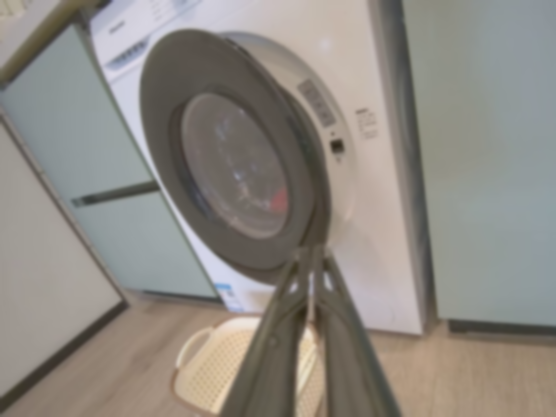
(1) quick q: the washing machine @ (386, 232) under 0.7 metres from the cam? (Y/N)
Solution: Y
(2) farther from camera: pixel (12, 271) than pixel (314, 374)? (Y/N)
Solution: Y
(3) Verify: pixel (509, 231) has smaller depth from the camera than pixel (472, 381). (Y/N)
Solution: Y
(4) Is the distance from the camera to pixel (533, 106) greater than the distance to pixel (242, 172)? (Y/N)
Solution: N
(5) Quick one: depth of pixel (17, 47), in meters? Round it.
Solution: 0.70
